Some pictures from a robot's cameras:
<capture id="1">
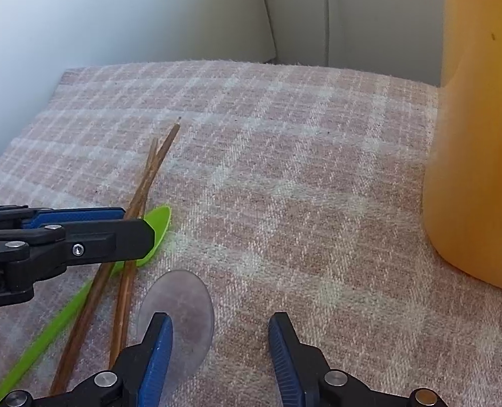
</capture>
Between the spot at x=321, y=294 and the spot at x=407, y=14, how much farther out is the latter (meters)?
0.128 metres
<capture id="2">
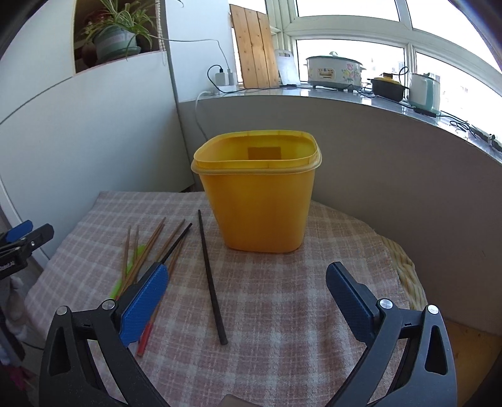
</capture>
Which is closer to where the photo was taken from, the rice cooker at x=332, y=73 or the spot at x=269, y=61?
The rice cooker at x=332, y=73
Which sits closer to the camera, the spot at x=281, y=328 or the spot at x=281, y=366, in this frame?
The spot at x=281, y=366
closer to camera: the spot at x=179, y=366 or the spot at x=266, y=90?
The spot at x=179, y=366
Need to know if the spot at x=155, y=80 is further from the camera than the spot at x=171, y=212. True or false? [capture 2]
True
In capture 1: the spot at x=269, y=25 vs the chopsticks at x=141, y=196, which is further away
The spot at x=269, y=25
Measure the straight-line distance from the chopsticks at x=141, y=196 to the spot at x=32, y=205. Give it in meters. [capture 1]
0.112 metres
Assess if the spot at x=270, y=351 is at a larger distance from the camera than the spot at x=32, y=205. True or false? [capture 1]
False
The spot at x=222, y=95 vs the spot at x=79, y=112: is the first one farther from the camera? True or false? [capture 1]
False
